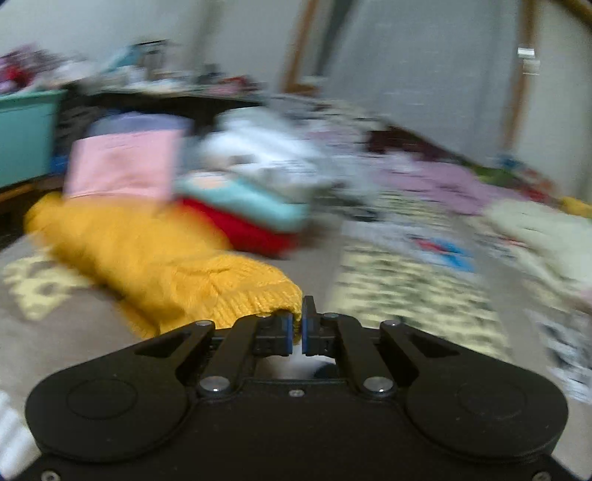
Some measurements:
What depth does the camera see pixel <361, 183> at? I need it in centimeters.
75.8 centimeters
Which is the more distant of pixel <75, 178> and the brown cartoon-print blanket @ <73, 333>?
Pixel <75, 178>
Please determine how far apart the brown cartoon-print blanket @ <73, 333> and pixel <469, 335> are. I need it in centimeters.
52.4 centimeters
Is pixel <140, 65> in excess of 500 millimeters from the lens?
Yes
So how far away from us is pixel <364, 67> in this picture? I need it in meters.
1.334 meters
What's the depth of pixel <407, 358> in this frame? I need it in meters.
0.071 meters
